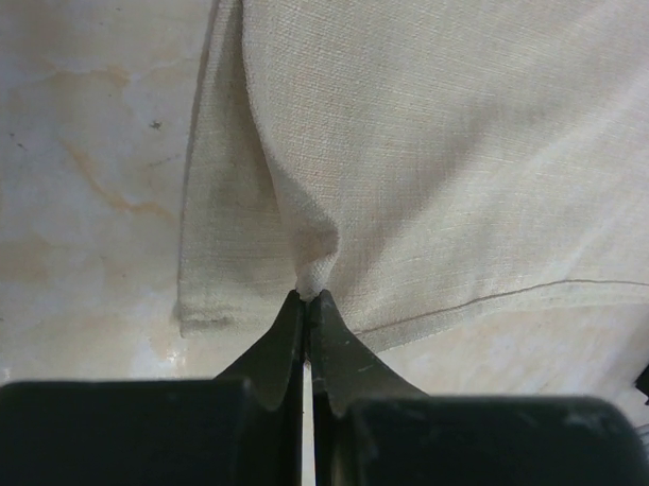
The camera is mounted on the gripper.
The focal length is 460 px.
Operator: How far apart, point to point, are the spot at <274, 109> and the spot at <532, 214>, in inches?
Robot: Approximately 6.0in.
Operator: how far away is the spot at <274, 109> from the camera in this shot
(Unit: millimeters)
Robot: Approximately 138mm.
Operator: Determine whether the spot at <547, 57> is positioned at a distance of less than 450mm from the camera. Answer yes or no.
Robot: Yes.
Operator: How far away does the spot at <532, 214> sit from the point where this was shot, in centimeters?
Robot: Approximately 23.0cm.
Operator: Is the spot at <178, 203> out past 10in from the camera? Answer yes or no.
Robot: No.
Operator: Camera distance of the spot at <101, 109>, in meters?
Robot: Approximately 0.117m.
